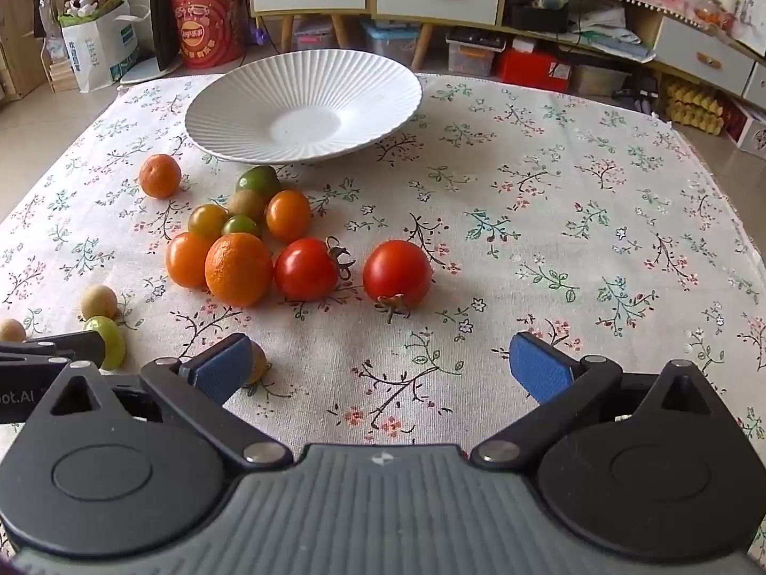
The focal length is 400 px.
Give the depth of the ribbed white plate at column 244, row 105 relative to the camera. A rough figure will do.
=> I'd estimate 35 centimetres.
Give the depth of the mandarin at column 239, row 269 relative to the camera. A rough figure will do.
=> I'd estimate 20 centimetres.
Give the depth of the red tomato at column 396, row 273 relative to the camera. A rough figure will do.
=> I'd estimate 21 centimetres.
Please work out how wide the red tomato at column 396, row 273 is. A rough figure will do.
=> Roughly 4 centimetres.
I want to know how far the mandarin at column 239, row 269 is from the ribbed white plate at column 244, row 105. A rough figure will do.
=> That's roughly 21 centimetres.
